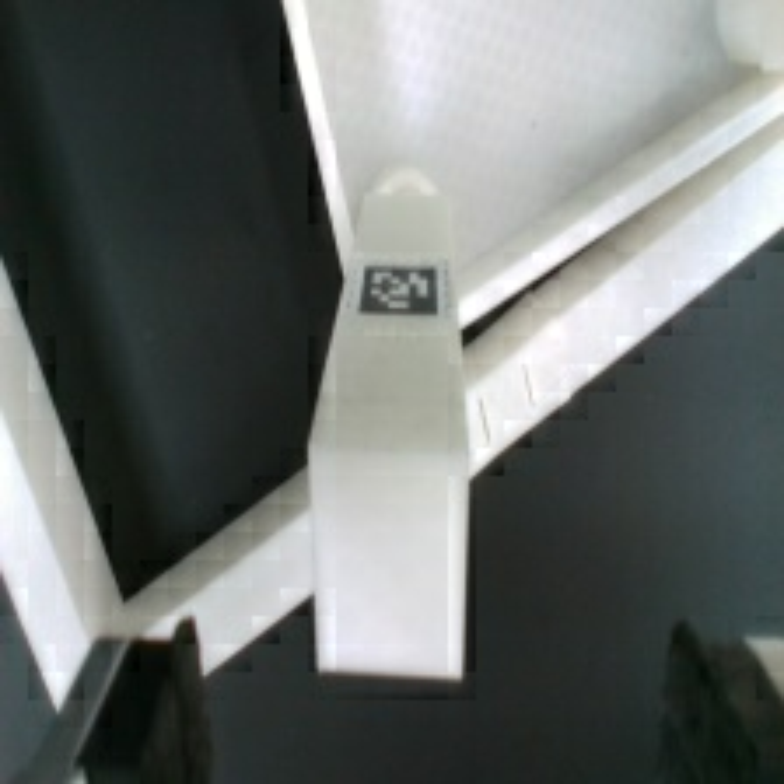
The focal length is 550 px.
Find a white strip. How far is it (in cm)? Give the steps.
Location: (488, 281)
Edges: (605, 178), (631, 216)
Size in the image = sqrt((631 - 605)**2 + (216 - 178)**2) = 46 px
True size ~ 1.8 cm
Depth = focal length * true size / size in the image = 550 * 1.8 / 46 = 21.5 cm
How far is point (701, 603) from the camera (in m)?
0.29
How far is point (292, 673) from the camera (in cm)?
27.2
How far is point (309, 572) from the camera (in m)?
0.23
